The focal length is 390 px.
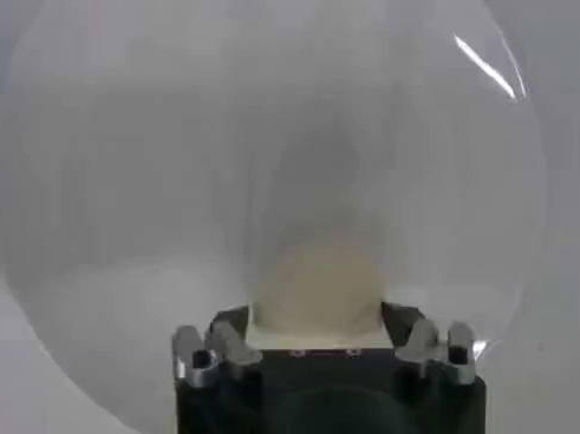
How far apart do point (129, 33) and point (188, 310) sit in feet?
0.508

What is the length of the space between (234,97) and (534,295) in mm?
251

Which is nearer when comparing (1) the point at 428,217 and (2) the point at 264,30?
(2) the point at 264,30

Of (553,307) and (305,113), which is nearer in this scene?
(305,113)

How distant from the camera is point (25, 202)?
19.8cm

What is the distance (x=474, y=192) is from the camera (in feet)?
0.812

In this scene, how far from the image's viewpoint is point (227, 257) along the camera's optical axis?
8.88 inches

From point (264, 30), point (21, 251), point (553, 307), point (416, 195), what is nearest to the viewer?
point (21, 251)

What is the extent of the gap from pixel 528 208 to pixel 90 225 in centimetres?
26.8

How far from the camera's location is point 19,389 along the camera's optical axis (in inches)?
8.49

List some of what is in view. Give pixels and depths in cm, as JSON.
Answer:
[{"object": "glossy white round plate", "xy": [95, 177], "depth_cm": 21.0}, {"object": "smooth creamy-white round bun", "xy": [317, 283], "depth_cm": 23.5}]

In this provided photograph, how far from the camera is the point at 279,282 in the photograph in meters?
0.232

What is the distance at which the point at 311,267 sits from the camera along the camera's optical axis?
0.769 ft

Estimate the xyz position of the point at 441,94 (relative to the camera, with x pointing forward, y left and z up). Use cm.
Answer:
(24.0, -9.5, 7.7)

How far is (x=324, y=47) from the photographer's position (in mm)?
227

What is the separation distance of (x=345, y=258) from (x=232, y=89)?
0.396ft

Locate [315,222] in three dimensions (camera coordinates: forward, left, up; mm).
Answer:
(235, -16, -3)

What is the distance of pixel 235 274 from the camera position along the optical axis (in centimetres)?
22.7
